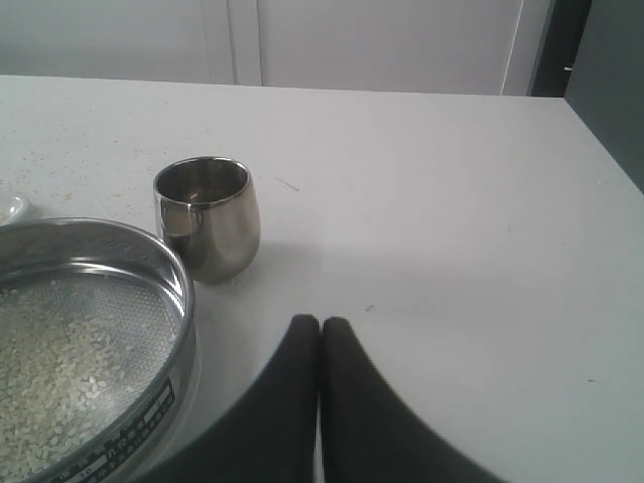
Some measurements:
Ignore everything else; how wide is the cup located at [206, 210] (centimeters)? about 7.4 centimeters
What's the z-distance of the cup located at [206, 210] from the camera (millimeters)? about 341 millimeters
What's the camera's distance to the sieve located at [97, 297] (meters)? about 0.384 meters
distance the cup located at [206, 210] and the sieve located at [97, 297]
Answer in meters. about 0.122 meters
